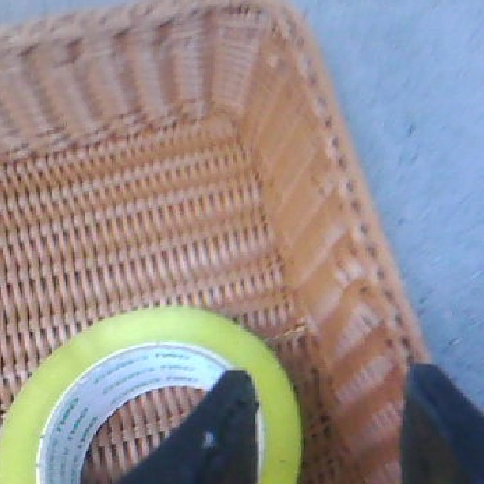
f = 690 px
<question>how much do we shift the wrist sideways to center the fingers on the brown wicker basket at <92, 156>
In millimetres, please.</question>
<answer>118 mm to the left</answer>
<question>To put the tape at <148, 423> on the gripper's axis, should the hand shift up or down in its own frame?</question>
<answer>down</answer>
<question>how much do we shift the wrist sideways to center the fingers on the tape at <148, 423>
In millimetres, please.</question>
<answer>75 mm to the left</answer>
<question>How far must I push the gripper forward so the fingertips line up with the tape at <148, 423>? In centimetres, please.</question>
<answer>around 15.7 cm</answer>
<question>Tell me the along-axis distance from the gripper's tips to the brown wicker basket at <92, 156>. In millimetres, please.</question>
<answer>around 255 mm</answer>
